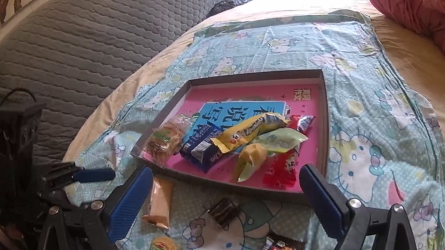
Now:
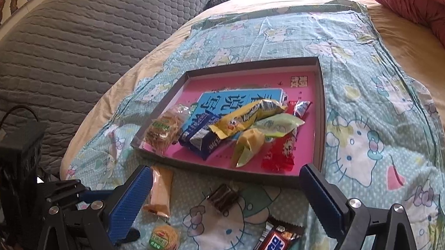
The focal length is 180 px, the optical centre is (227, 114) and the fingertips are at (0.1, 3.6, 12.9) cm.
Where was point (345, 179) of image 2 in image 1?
[347, 195]
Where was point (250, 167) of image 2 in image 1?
[252, 182]
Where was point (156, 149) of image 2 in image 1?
[156, 160]
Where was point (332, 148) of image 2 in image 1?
[334, 164]
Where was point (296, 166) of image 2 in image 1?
[297, 182]
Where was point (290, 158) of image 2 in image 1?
[292, 174]
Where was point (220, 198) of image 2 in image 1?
[221, 212]
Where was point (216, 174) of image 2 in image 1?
[217, 187]
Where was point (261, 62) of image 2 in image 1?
[264, 73]
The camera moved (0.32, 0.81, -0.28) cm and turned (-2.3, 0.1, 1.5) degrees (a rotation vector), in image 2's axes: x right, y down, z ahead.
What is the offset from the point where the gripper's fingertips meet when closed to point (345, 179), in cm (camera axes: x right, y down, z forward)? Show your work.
Match in image 1: (347, 195)
Lens distortion: too large to triangulate
Depth by eye ≈ 15.5 cm
Right of the camera ≈ 12.9 cm
Down from the camera ≈ 7.0 cm
From the fingertips = (right, down, depth) - fingertips = (12.9, 7.0, 15.5) - (0.1, 3.6, 12.9) = (12.8, 3.4, 2.6) cm
Between the fingers? no
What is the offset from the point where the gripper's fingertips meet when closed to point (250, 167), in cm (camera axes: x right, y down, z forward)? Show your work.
Match in image 1: (252, 182)
Lens distortion: small
With the camera's turn undone = (252, 182) rotated by (2.3, -0.1, -1.5) degrees = (253, 173)
Shift in y = 173 - 167 = 6 px, too small to triangulate
Depth by eye ≈ 20.2 cm
Right of the camera ≈ 2.8 cm
Down from the camera ≈ 6.1 cm
From the fingertips = (right, down, depth) - fingertips = (2.8, 6.1, 20.2) - (0.1, 3.6, 12.9) = (2.7, 2.5, 7.3) cm
Between the fingers? no
